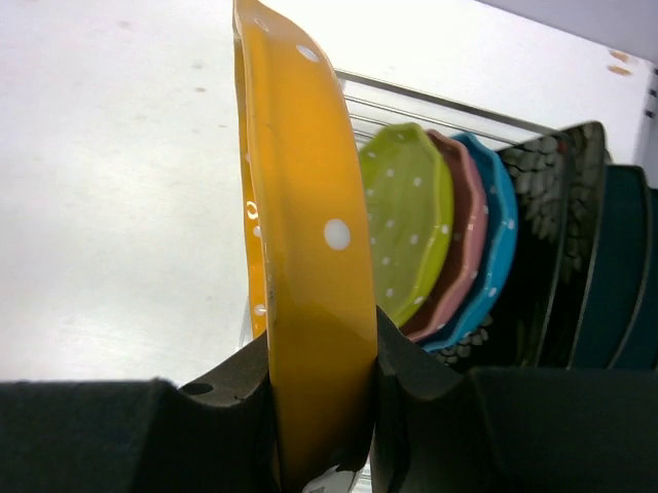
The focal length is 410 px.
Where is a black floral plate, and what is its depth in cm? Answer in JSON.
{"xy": [551, 205], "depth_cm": 28.4}
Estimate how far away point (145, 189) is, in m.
0.433
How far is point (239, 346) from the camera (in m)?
0.438
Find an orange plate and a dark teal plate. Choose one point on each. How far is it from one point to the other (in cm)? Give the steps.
Orange plate: at (308, 205), depth ≈ 8.6 cm
Dark teal plate: at (616, 268), depth ≈ 28.2 cm
Offset across the image ≈ 20.5 cm
Depth offset = 28.2 − 8.6 = 19.6 cm
Distance = √(offset across the image² + depth offset²) = √(20.5² + 19.6²) = 28.4 cm
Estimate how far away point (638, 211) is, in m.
0.291
